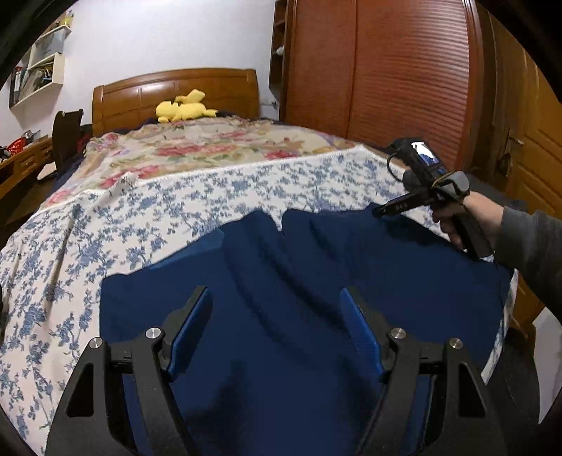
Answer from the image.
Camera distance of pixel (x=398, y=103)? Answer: about 745mm
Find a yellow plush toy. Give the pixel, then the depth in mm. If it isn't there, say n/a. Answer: (x=183, y=108), 1261mm
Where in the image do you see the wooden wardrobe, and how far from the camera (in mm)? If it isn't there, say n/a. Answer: (x=386, y=69), 704mm
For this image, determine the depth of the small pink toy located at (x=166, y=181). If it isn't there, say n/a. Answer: n/a
